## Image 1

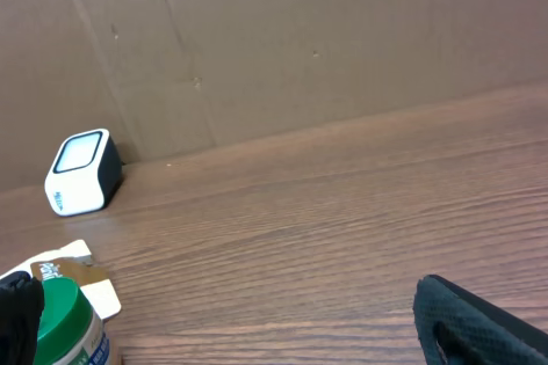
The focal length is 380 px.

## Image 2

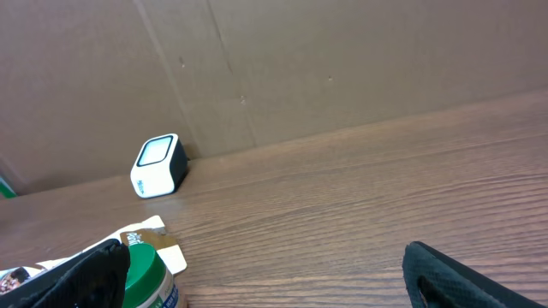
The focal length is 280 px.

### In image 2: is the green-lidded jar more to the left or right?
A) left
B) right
A) left

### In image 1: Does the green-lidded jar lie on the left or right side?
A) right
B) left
B) left

